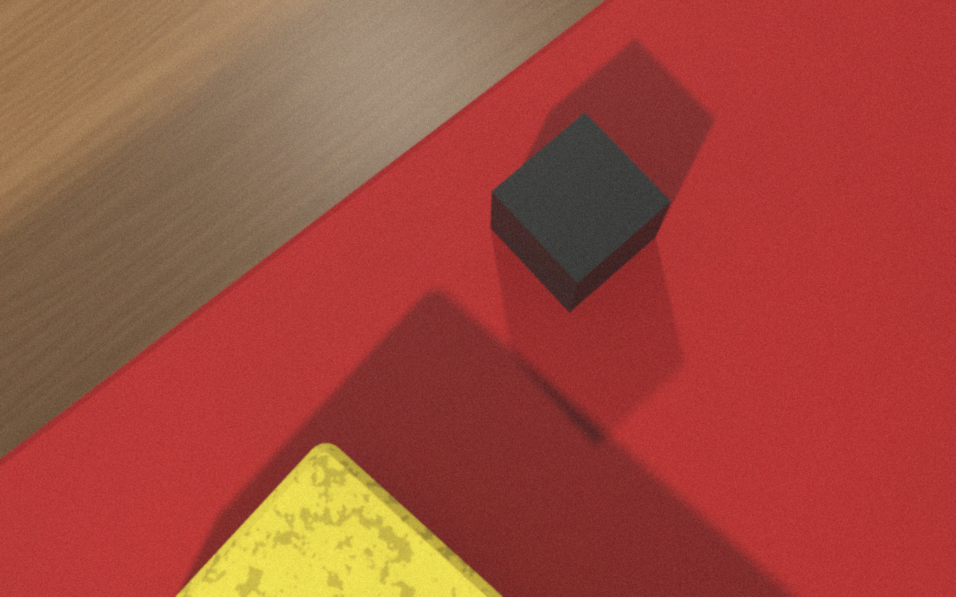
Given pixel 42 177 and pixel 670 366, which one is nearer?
pixel 670 366

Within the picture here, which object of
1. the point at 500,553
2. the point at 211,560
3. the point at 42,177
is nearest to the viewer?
the point at 211,560

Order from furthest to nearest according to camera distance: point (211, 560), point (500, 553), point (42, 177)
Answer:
1. point (42, 177)
2. point (500, 553)
3. point (211, 560)

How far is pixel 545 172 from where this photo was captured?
293 mm

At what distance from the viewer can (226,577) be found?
0.852 ft

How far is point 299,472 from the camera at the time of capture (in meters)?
0.265

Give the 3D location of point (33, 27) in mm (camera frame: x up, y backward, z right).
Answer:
(213, -1137, -349)

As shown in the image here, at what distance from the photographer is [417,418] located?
1.006ft

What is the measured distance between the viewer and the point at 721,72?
32.6 cm

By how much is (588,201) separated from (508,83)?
0.154 feet

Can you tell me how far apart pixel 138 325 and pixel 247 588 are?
0.847m

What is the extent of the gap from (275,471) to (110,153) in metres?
0.856

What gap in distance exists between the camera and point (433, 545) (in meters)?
0.262

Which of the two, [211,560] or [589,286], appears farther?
[589,286]

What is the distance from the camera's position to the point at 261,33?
1.136 meters

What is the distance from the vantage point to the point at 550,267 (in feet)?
0.973

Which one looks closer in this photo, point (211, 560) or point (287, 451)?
point (211, 560)

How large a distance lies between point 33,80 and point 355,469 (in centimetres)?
94.1

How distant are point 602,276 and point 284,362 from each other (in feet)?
0.230

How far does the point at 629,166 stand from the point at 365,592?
10.0 centimetres

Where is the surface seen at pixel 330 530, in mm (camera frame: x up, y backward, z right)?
(-42, -262, -27)

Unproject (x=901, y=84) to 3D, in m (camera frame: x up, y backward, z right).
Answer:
(0.048, -0.325, 0.095)

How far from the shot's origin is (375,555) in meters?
0.261
